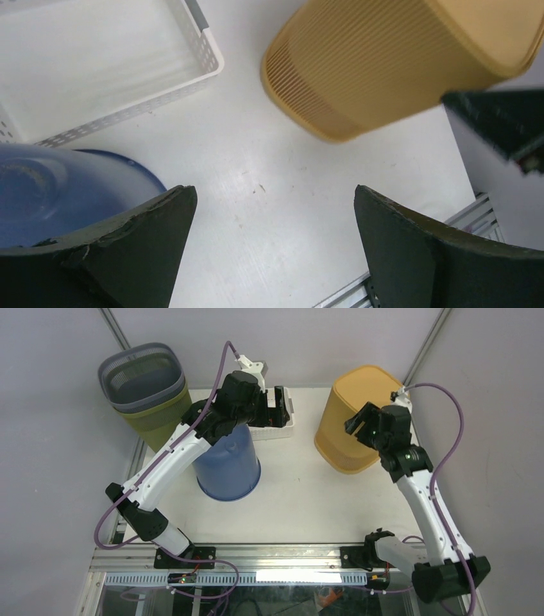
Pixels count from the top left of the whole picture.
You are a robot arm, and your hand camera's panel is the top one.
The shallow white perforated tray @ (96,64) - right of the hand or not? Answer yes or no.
no
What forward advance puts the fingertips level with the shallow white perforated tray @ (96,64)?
roughly 11.7 inches
